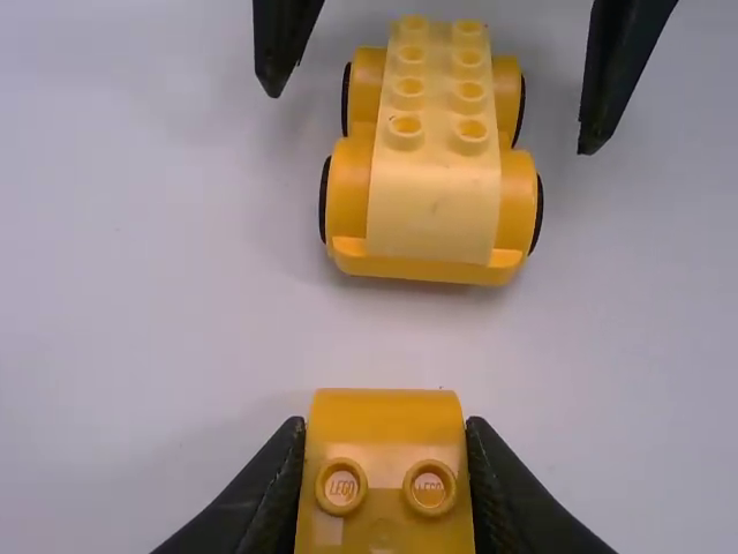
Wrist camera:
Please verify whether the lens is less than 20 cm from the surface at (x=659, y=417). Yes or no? Yes
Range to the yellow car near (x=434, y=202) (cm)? 11.0
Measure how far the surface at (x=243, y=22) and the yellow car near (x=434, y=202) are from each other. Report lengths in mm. 171
